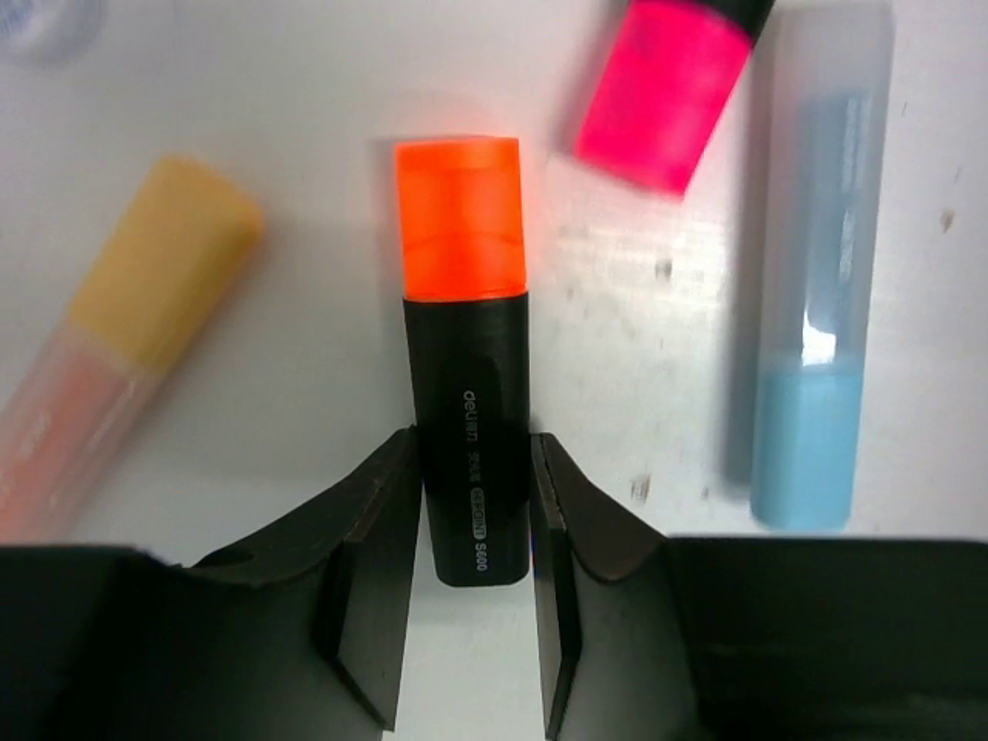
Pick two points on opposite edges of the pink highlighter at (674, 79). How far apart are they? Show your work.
True span ≈ 2.5 cm
Edges: (612, 50), (725, 103)
Span in the image = √((725 - 612)² + (103 - 50)²) = 125 px
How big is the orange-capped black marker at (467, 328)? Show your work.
True span ≈ 9.8 cm
Edges: (456, 138), (482, 584)
Span in the image = √((482 - 456)² + (584 - 138)²) = 447 px
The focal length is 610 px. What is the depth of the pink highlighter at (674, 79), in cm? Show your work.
Distance from the camera = focal length × true span / span in the image = 610 × 2.5 / 125 = 12.2 cm
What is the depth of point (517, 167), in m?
0.122
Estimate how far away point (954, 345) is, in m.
0.151
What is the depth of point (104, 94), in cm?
12.5
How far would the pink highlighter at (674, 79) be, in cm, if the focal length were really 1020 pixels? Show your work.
Distance from the camera = focal length × true span / span in the image = 1020 × 2.5 / 125 = 20.4 cm
